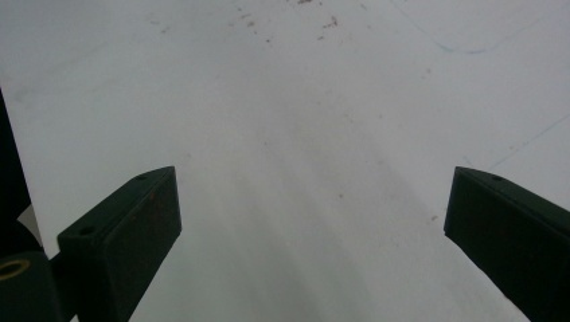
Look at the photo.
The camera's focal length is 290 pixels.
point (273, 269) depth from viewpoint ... 165 millimeters
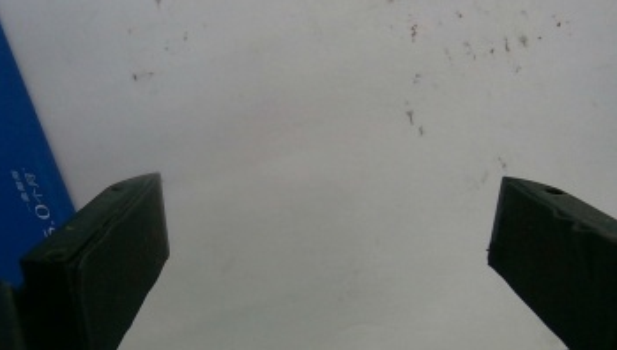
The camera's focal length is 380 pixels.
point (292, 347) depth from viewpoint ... 213 millimeters
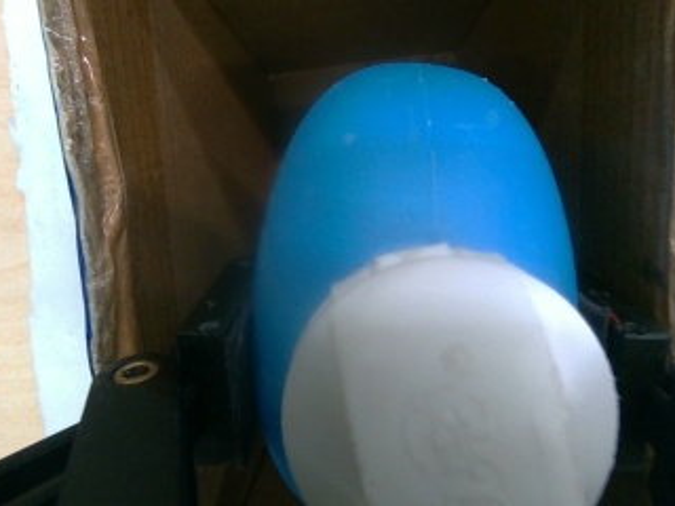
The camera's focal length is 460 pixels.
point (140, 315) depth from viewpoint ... 70 millimeters
